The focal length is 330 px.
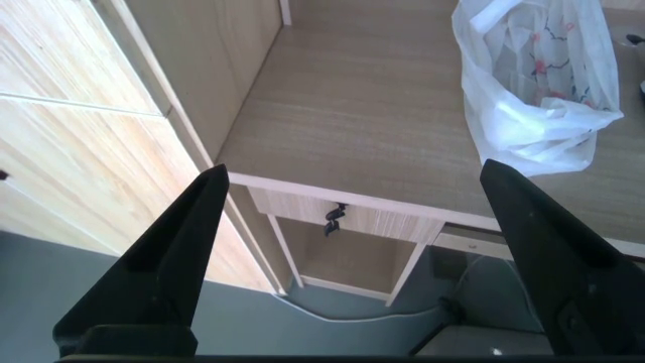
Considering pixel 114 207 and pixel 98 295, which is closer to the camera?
pixel 98 295

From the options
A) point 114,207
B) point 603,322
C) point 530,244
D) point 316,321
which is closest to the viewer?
point 603,322

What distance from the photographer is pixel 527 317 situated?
0.893m

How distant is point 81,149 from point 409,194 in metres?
0.403

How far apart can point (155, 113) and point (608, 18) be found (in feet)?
2.055

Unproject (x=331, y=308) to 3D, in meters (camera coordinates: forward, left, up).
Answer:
(0.929, -0.025, -0.342)

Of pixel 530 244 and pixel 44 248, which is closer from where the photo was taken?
pixel 530 244

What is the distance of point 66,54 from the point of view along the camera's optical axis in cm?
26.7

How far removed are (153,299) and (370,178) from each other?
0.340 m

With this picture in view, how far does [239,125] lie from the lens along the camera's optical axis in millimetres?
447

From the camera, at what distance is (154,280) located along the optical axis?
0.261 ft

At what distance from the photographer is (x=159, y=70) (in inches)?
11.22

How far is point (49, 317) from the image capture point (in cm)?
96.7

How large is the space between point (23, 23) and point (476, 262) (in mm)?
1058

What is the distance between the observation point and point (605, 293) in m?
0.072

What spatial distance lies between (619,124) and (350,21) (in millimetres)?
409

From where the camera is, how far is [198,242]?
0.101 m

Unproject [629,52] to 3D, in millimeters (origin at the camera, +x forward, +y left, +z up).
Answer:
(489, -454, 197)

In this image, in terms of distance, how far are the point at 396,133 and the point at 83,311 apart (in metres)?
0.401

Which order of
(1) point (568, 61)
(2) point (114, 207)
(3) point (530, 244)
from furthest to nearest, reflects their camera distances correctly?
1. (2) point (114, 207)
2. (1) point (568, 61)
3. (3) point (530, 244)

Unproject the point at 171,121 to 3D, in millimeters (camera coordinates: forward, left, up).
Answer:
(325, 148, 64)

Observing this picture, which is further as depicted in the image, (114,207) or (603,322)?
(114,207)

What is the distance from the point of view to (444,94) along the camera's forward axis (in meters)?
0.458
